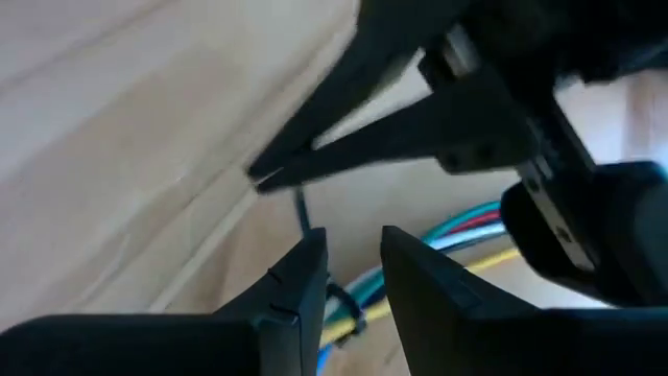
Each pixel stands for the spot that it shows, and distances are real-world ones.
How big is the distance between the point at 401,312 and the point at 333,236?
7.8cm

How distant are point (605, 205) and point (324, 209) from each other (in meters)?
0.110

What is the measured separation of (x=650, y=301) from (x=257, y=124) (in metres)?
0.170

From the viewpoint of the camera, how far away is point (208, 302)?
5.37 inches

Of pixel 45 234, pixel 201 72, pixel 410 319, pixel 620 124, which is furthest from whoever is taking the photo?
pixel 620 124

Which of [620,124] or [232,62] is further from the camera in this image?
[620,124]

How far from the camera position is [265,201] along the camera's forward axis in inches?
6.36

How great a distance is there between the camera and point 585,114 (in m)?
0.248

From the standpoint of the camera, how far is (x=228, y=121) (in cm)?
17.8

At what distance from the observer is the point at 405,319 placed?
0.083 m

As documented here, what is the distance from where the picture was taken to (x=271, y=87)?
0.197m

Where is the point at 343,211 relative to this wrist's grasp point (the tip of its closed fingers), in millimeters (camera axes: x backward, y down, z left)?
(-60, -7, 6)

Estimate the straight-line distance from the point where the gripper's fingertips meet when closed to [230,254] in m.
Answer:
0.069

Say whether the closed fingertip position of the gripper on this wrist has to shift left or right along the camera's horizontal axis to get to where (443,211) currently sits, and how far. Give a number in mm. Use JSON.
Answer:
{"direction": "right", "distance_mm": 47}

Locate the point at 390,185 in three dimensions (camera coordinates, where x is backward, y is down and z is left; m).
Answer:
(-0.182, -0.002, -0.030)

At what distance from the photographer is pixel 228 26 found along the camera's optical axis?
0.212 metres

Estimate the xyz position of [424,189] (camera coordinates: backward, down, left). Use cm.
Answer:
(-18.6, 0.0, -4.9)

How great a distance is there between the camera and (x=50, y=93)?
0.162m

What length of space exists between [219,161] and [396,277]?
112 millimetres

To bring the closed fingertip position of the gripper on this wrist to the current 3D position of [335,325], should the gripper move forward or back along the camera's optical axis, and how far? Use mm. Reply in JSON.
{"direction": "forward", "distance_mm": 32}

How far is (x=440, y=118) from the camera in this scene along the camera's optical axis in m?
0.084

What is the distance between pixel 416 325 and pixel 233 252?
0.096 m

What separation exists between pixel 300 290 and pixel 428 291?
0.086ft

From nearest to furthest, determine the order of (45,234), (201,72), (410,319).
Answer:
(410,319), (45,234), (201,72)

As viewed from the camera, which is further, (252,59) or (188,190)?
(252,59)

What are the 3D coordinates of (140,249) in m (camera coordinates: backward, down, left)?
(-0.139, 0.025, 0.081)

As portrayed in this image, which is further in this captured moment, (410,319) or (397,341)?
(397,341)
